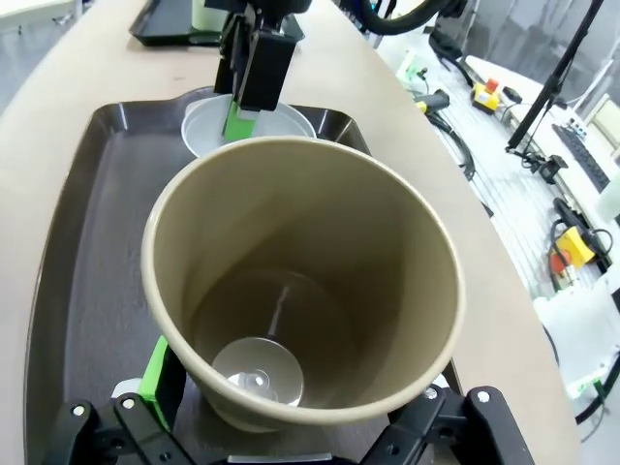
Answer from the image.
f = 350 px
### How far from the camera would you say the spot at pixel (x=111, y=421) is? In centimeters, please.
8.4cm

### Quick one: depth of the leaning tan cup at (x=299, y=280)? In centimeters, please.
16.7cm

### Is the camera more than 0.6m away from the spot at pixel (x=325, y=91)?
no

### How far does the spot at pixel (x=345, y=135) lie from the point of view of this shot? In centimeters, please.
38.0cm

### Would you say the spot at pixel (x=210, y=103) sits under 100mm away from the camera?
no

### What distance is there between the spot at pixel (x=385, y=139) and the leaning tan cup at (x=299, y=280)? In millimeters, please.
315mm

